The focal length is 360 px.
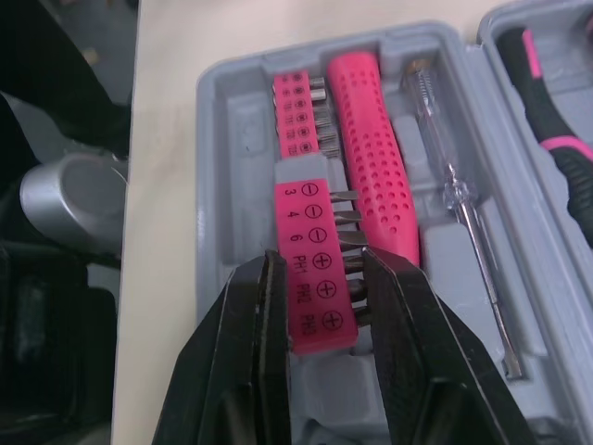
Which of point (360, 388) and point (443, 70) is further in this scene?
point (443, 70)

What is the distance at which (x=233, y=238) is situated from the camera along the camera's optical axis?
0.148 metres

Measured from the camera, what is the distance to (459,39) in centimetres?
15.5

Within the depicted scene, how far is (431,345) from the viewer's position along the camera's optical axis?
0.061 meters

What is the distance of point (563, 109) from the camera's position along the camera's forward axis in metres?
0.147

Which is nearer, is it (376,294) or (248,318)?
(248,318)

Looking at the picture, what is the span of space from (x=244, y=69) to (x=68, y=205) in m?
0.212

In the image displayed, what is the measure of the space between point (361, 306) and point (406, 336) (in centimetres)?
3.4

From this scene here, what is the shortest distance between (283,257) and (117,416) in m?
0.099

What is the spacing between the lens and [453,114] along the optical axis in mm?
150

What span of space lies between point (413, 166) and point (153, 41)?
0.559 ft

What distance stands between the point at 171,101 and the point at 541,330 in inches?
7.50

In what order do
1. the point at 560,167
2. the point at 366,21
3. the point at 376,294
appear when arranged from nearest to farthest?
the point at 376,294
the point at 560,167
the point at 366,21

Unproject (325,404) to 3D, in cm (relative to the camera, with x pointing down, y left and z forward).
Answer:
(5.6, -0.8, 11.3)

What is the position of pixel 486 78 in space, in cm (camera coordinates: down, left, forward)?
(-5.9, -7.7, 14.9)

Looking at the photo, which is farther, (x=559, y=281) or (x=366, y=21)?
(x=366, y=21)

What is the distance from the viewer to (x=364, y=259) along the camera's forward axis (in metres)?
0.101

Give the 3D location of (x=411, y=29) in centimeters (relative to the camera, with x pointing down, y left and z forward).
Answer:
(-8.5, -4.9, 16.0)

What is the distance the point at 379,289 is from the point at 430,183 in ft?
0.238

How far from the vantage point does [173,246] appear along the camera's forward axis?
16.1 cm

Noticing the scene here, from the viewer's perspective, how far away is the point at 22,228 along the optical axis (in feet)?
0.984

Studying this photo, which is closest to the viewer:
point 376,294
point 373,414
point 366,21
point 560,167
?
point 376,294

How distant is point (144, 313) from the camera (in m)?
0.152
